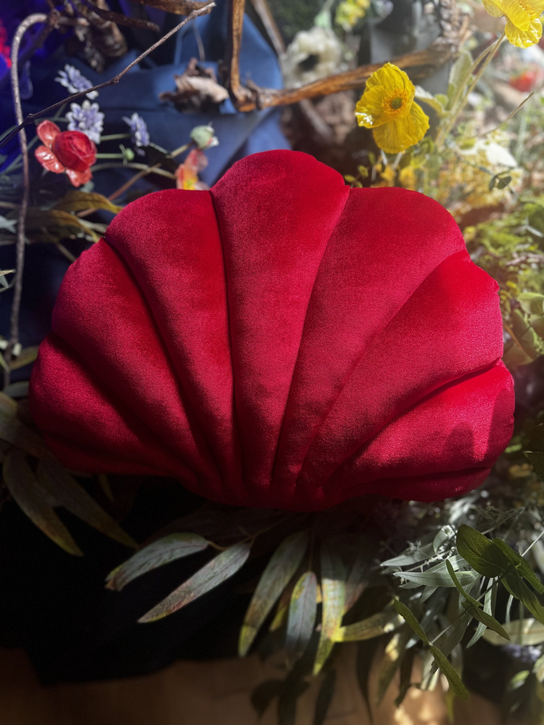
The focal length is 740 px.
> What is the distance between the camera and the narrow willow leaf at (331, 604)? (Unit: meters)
Around 0.634 m.
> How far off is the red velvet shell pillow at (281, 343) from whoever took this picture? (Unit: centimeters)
Close to 52.7 cm.
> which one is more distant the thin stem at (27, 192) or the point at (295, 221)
The thin stem at (27, 192) is further away.
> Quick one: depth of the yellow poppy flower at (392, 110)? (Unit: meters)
0.576 m or so.
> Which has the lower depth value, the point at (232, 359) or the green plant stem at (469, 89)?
The point at (232, 359) is nearer.
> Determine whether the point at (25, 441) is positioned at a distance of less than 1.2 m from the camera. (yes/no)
yes
